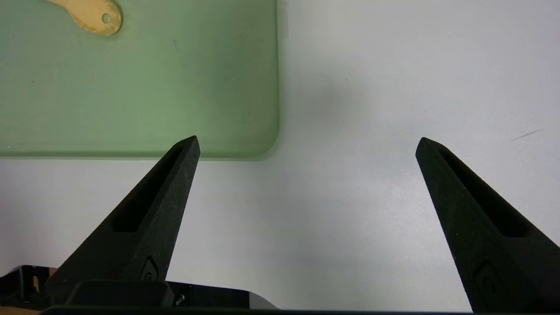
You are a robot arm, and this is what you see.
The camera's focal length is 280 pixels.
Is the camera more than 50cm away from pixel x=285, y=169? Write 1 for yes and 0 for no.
0
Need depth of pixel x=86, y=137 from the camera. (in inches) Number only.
12.3
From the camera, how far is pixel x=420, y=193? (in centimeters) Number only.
25.0
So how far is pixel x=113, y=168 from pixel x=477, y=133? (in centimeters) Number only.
36.1
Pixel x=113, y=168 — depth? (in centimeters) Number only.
31.4
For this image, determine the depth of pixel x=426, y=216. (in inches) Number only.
9.9
